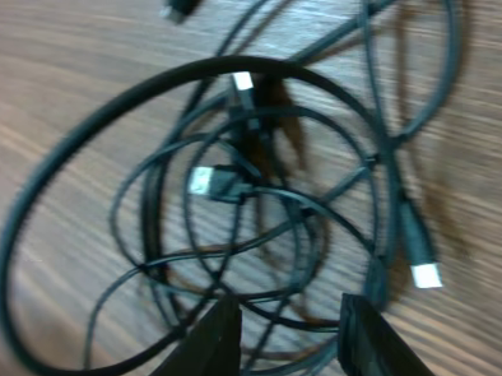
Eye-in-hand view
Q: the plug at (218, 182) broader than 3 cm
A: No.
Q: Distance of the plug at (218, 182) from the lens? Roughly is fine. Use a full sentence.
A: The plug at (218, 182) is at a depth of 17 cm.
